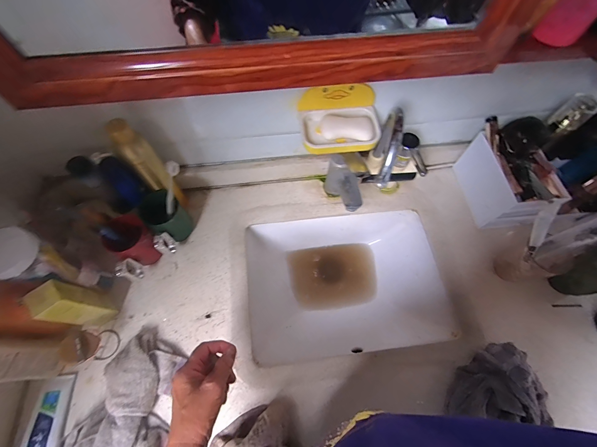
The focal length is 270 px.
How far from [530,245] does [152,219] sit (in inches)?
27.95

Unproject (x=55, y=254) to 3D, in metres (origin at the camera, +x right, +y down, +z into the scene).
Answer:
(-0.374, 0.047, 0.422)

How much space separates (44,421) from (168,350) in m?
0.20

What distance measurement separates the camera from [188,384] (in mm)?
332

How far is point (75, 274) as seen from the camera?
18.02 inches

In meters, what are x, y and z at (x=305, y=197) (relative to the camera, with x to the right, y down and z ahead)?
(0.017, -0.061, 0.640)

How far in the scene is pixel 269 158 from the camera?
611 millimetres

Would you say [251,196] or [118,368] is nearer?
[118,368]

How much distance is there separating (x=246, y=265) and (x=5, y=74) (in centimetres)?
42.9

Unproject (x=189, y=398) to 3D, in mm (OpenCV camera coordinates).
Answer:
(-127, 205, 321)

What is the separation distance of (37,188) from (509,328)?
38.48 inches

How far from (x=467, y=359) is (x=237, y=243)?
490 mm

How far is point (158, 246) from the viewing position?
0.49 m

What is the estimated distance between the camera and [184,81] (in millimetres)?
282

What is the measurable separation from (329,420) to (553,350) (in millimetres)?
438

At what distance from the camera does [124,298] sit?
1.792ft

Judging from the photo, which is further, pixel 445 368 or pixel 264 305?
pixel 264 305

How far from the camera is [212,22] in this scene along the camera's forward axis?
2.075 feet

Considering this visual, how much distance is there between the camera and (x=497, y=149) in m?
0.55

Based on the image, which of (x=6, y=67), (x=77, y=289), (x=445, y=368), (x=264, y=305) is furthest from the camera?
(x=264, y=305)

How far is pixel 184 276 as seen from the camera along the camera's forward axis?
1.823 feet

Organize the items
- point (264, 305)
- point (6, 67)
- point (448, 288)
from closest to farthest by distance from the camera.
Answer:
point (6, 67) → point (448, 288) → point (264, 305)
